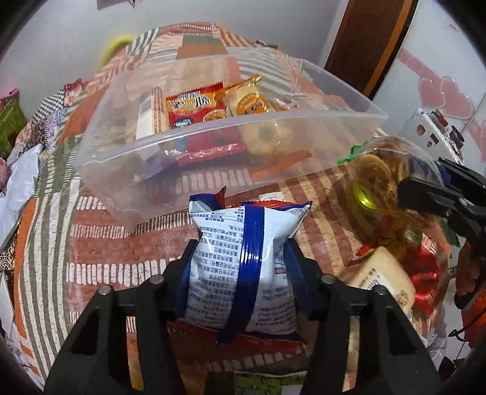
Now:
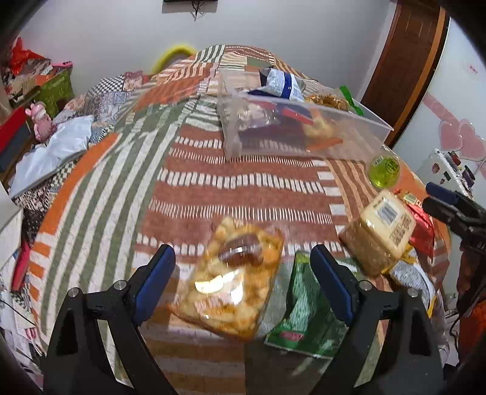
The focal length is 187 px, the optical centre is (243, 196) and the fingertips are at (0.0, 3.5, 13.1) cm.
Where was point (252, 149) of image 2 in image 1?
[165, 200]
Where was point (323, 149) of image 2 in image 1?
[281, 168]
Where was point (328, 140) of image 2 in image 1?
[287, 157]
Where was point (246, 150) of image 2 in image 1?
[154, 208]
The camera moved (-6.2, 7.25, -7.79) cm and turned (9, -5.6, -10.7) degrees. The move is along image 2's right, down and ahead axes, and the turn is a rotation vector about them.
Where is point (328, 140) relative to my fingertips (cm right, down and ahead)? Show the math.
Same point in image 1: (287, 157)
Lens distortion: too large to triangulate
Depth ≈ 21.3 cm
Right of the camera ≈ 10.7 cm
Down from the camera ≈ -7.1 cm
Offset = (right, down, depth) − fingertips = (10.7, -7.1, 21.3) − (0.0, 3.5, 13.1) = (10.7, -10.6, 8.2) cm
Is that point where the fingertips would close? no
